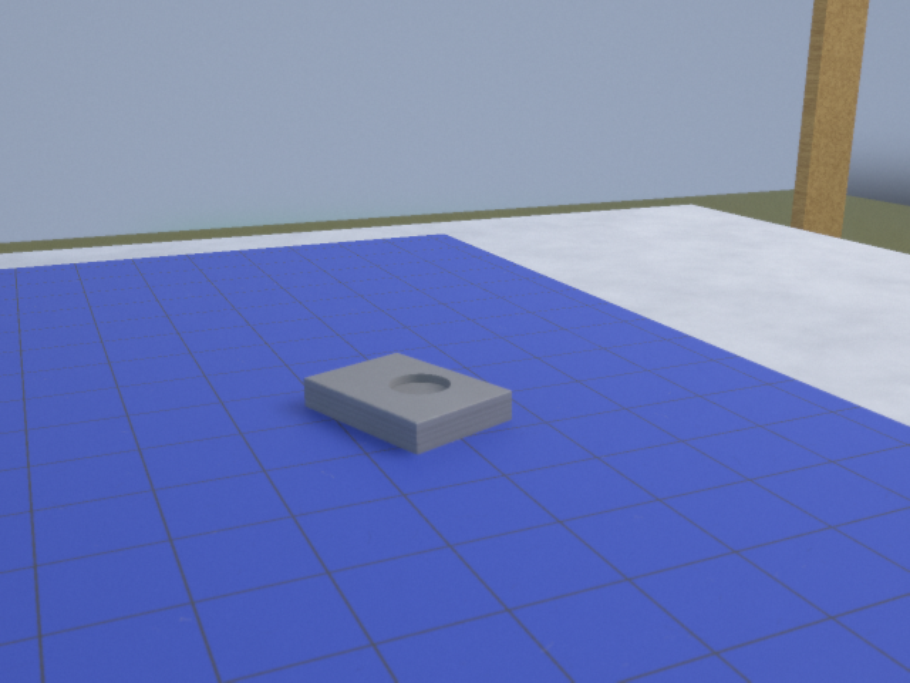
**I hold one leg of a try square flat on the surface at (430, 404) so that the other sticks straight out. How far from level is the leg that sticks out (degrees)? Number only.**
90

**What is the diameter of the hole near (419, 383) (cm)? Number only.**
2.8

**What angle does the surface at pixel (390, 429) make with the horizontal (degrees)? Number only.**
90

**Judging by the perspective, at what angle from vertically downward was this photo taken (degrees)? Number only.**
73

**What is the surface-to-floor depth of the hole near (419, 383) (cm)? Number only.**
0.4

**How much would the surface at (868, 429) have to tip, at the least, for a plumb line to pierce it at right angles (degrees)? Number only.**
0

